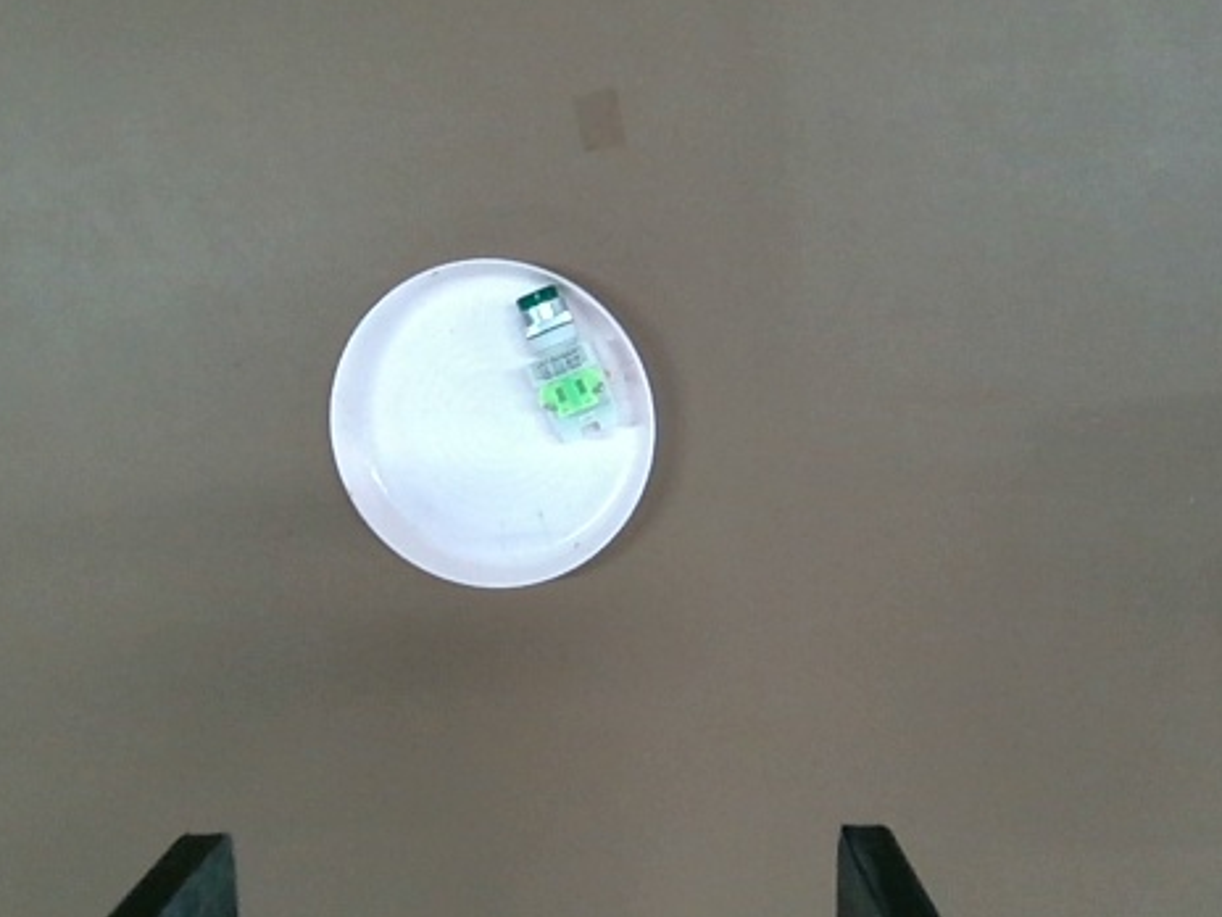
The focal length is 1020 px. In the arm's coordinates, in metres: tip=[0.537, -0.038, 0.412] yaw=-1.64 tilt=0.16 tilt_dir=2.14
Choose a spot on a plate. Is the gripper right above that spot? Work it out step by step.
Plate: at (449, 470)
Where the gripper would land: (688, 437)
Offset right in the image: about -0.138 m
Offset up in the image: about -0.019 m
Image right, in the arm's axes = (cos(yaw), sin(yaw)) = (cos(-1.64), sin(-1.64)) = (-0.069, -0.998)
Image up, in the arm's axes = (-sin(yaw), cos(yaw)) = (0.998, -0.069)
Move = offset right * image right + offset up * image up = -0.138 * (-0.069, -0.998) + (-0.019) * (0.998, -0.069) = (-0.009, 0.139) m
Target = tip + move = (0.537, -0.038) + (-0.009, 0.139) = (0.528, 0.101) m
Length of the move = sqrt((-0.009)^2 + 0.139^2) = 0.139 m
Lined up (within 0.02 m)? 0.139 >= 0.02, so no
